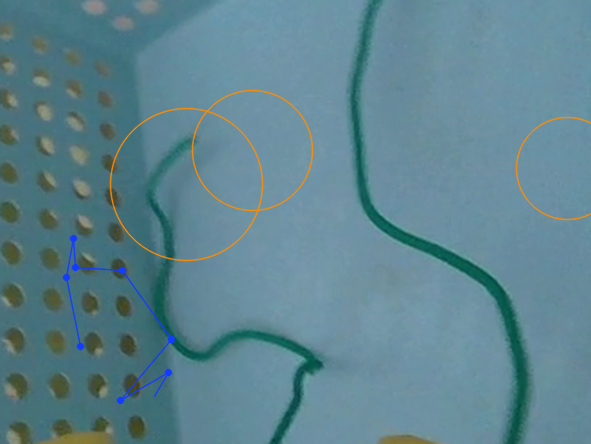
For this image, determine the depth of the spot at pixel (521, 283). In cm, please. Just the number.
20.2
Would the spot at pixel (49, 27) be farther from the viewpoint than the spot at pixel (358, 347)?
Yes
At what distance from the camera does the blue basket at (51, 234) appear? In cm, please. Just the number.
24.2
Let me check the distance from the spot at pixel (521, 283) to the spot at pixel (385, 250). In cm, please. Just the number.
4.4
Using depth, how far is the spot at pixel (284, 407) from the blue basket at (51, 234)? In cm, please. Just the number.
10.0
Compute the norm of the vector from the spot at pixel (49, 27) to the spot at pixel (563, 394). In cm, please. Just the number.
22.4
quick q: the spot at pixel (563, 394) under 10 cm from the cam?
No
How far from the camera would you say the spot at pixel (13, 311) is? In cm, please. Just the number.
22.1
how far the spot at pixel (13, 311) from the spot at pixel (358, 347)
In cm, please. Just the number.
11.1
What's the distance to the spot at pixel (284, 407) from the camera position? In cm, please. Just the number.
23.8
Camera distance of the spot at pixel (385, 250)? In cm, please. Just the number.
22.8
